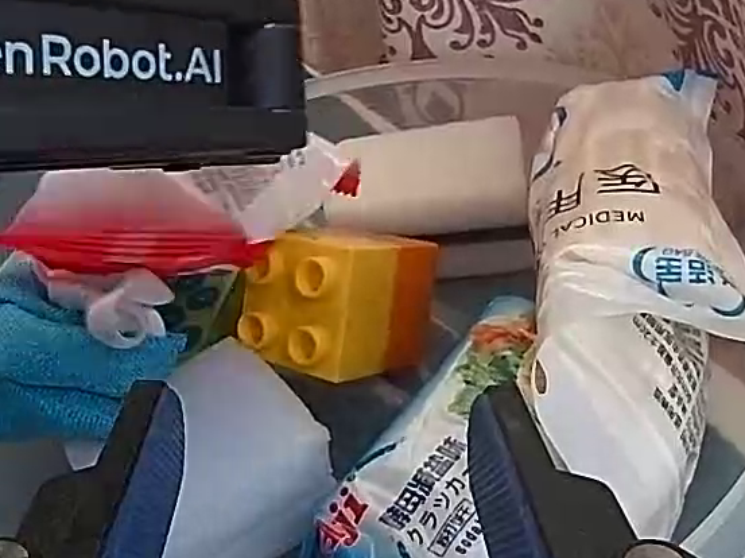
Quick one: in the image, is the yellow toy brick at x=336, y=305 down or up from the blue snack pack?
up
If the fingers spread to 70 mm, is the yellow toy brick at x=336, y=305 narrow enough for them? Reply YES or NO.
YES
